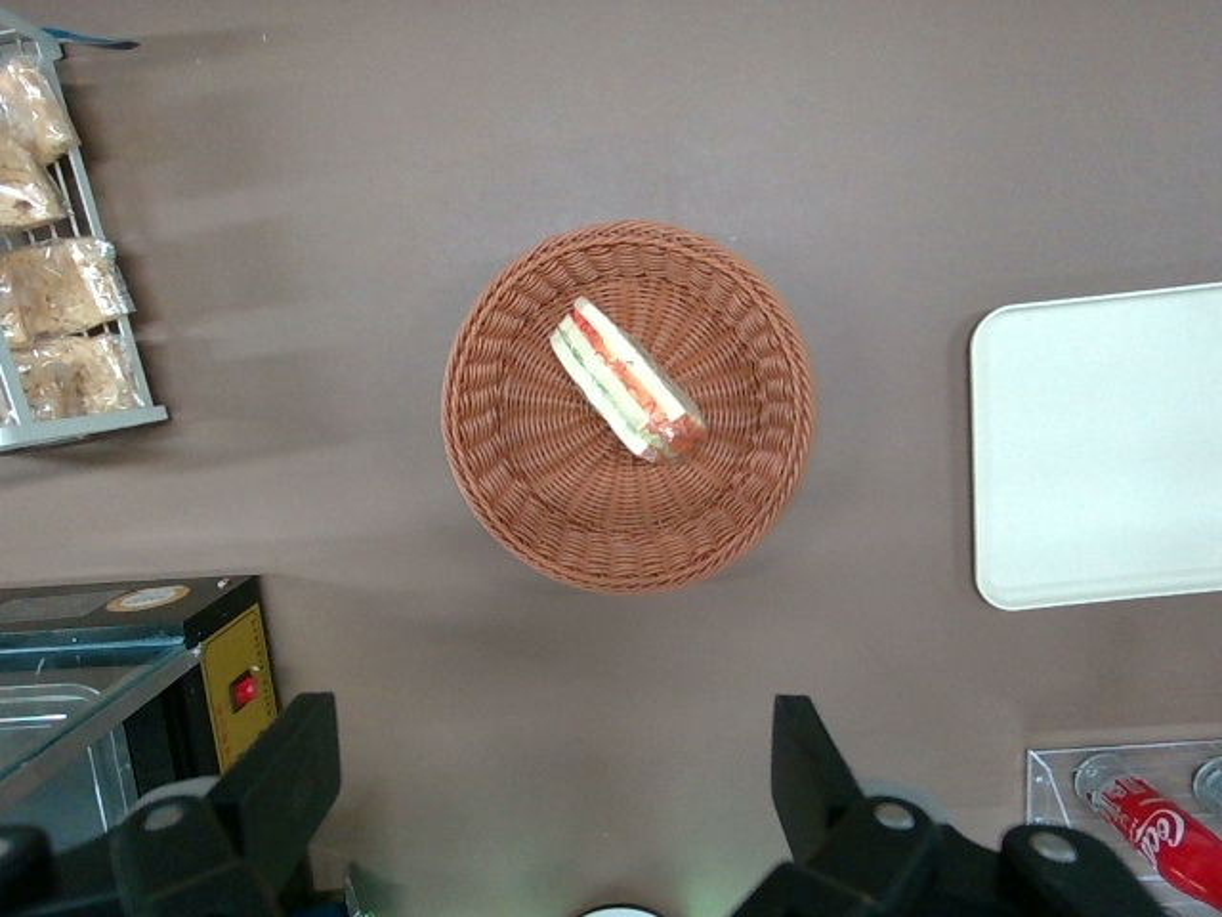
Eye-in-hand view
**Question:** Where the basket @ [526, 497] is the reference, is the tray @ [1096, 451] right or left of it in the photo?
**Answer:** right

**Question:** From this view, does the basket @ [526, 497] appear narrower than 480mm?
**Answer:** Yes

